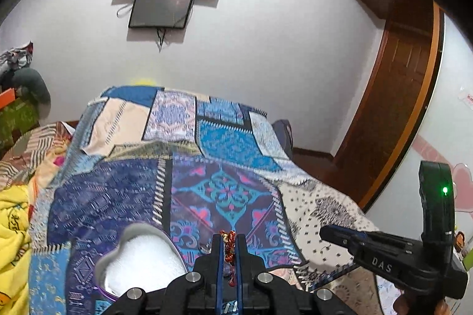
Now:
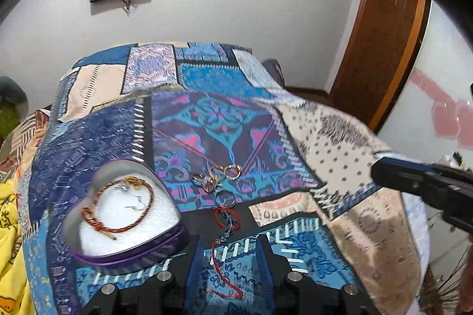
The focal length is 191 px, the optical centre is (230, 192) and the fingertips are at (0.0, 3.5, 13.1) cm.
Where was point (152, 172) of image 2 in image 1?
[168, 237]
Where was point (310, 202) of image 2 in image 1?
[292, 277]
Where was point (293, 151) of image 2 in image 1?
[286, 231]
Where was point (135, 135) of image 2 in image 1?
[156, 198]
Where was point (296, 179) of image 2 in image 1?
[284, 257]
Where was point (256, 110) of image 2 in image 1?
[260, 190]
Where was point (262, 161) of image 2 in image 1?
[258, 238]
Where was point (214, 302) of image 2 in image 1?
out of view
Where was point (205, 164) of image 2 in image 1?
[211, 236]
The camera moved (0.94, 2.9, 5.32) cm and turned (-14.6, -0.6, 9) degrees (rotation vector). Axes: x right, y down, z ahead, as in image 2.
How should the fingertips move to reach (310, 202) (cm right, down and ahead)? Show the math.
Same point in image 1: (292, 277)
Lens distortion: too large to triangulate
Depth by eye ≈ 21.0 cm
Right of the camera ≈ 9.4 cm
Down from the camera ≈ 1.2 cm
From the fingertips = (right, down, depth) - fingertips = (9.4, 1.2, 21.0) - (0.0, 3.5, 13.1) = (9.4, -2.3, 7.9) cm
Would closing now pinch that exact spot? no
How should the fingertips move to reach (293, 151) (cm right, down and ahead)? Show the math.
Same point in image 1: (286, 231)
Lens distortion: too large to triangulate
Depth by eye ≈ 25.9 cm
Right of the camera ≈ 9.1 cm
Down from the camera ≈ -5.8 cm
From the fingertips = (right, down, depth) - fingertips = (9.1, -5.8, 25.9) - (0.0, 3.5, 13.1) = (9.1, -9.3, 12.8) cm
Would closing now pinch that exact spot? no
